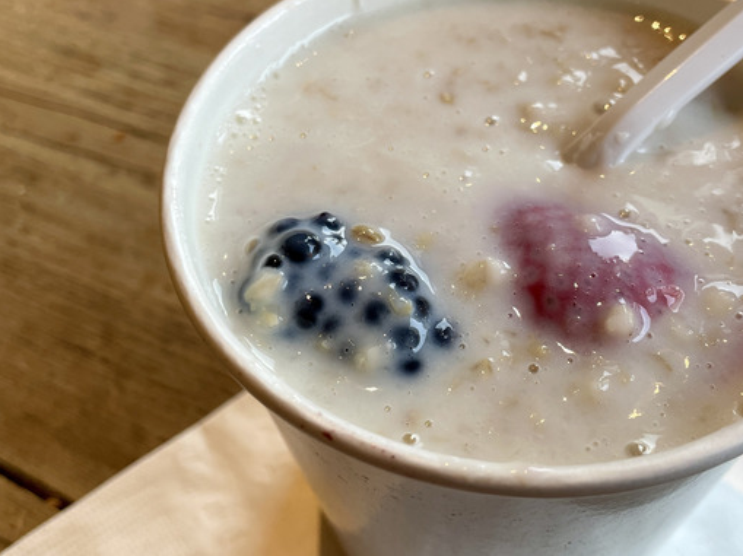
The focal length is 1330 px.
(1) How far is the blackberry at 345,294 located from the cup lip at 511,470?
(A) 3.7 cm (B) 8.1 cm
Solution: A
(2) What's the 3D distance the spot at pixel 478,181 to the spot at pixel 406,184?
(A) 2.1 cm (B) 1.0 cm
Solution: B
(3) How much farther into the scene does the blackberry at 345,294 lie than the cup lip at 511,470?
(A) 2.4 cm (B) 3.5 cm
Solution: A
(4) Can you tell how far the spot at pixel 478,181 is from the camera?
(A) 4.0 cm (B) 19.4 cm (C) 6.8 cm (D) 11.5 cm
Solution: B
(5) Is it more than 30 cm from the camera to the spot at pixel 637,339?
(A) No (B) Yes
Solution: A
(6) how far away is the spot at pixel 637,339 from the spot at pixel 726,191
(A) 4.9 cm (B) 7.7 cm (C) 3.2 cm
Solution: C
(7) The spot at pixel 726,191 — depth?
(A) 8.8 cm (B) 19.3 cm
Solution: B
